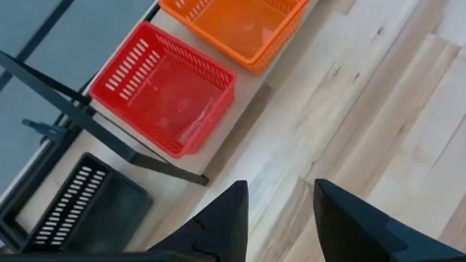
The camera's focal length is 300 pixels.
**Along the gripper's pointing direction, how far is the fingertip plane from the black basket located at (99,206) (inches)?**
roughly 10.8 in

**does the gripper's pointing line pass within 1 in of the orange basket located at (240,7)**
nope

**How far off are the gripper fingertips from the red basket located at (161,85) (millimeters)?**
roughly 342 mm

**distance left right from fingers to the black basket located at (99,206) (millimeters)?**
left: 231 mm

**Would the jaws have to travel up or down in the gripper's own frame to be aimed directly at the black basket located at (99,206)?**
down

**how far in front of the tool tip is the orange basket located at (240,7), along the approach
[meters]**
roughly 0.351 m

